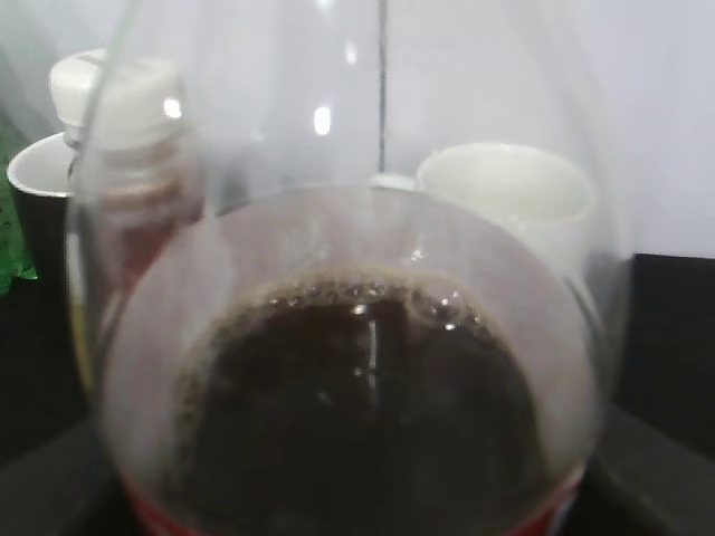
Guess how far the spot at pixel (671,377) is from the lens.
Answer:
29.6 centimeters
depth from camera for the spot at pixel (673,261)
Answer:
36.9 centimeters
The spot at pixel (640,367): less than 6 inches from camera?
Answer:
no
